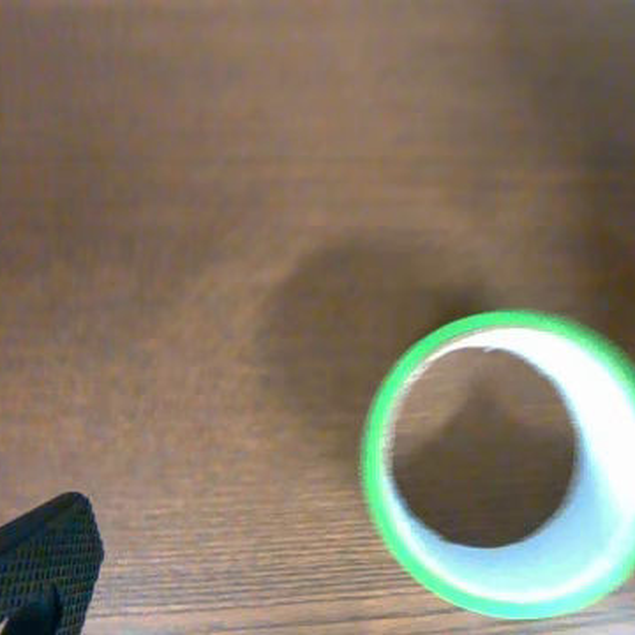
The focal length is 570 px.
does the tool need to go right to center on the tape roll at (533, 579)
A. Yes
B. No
A

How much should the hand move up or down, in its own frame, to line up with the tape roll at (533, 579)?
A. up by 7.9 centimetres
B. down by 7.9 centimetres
B

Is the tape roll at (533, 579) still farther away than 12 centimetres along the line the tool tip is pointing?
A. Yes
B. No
B

